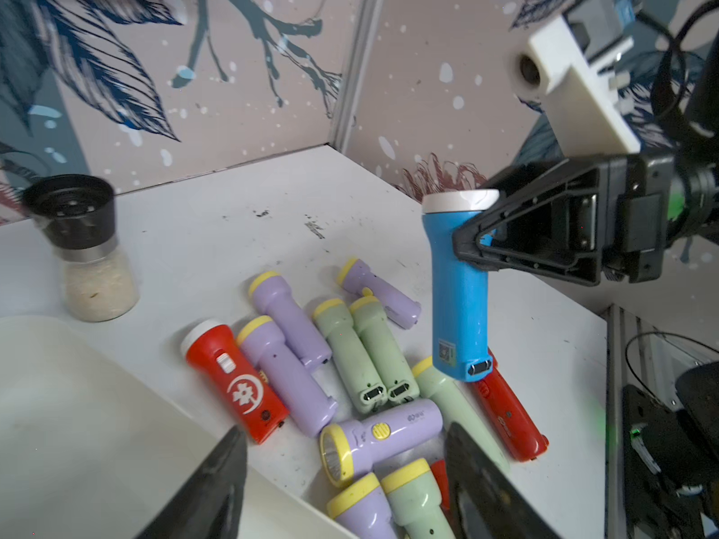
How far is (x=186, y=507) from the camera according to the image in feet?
0.208

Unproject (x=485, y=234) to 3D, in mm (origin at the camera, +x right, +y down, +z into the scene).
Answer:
(72, -19, 180)

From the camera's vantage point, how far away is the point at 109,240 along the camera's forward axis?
0.884ft

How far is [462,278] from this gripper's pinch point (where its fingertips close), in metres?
0.129

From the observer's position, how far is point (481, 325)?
20.3 cm

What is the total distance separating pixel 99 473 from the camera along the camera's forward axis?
22.5 cm

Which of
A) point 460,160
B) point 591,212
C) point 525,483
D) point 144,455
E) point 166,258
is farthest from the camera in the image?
point 460,160

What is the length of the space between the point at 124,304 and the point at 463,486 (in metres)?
0.360

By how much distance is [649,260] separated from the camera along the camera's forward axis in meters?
0.167

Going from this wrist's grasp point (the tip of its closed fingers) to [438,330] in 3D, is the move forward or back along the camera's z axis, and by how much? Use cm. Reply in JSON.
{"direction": "forward", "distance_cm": 11.8}

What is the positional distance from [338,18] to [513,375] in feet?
2.368

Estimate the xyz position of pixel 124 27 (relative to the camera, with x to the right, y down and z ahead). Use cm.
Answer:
(-31.3, -30.2, 38.0)

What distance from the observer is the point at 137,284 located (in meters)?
0.348

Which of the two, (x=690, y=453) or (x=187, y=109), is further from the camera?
(x=187, y=109)

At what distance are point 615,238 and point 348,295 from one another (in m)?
0.314

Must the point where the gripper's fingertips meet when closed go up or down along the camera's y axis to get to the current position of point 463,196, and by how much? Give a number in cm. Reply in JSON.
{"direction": "up", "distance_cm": 9.0}

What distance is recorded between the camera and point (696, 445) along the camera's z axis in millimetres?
342

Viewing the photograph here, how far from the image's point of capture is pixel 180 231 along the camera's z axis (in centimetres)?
42.6

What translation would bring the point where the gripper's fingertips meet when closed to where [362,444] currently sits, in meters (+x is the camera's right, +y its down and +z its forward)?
(0.007, 0.091, 0.165)

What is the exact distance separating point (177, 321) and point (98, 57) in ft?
1.140

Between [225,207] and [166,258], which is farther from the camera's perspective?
[225,207]

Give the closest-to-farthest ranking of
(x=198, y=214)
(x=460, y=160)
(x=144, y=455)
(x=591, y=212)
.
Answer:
(x=591, y=212)
(x=144, y=455)
(x=198, y=214)
(x=460, y=160)

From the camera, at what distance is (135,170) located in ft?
1.563

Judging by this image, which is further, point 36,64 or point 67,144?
point 67,144

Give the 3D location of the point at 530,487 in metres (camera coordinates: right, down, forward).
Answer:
(0.177, 0.211, 0.328)

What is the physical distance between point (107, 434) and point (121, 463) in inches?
1.07

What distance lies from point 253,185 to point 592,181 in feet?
1.719
